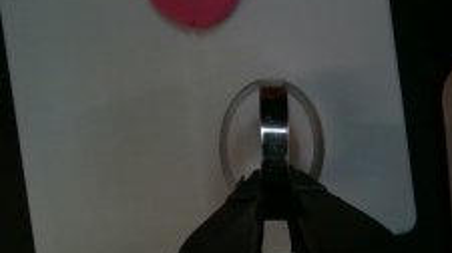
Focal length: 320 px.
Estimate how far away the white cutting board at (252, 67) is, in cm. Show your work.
Physical size ~ 28.5 cm
Opposite edges: (14, 102), (392, 48)
Size in pixels = sqrt((392 - 14)**2 + (102 - 48)**2) = 382 px
Depth = focal length * physical size / size in pixels = 320 * 28.5 / 382 = 23.9 cm
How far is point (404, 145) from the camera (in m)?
0.23
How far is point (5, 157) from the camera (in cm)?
24.0
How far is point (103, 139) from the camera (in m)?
0.24
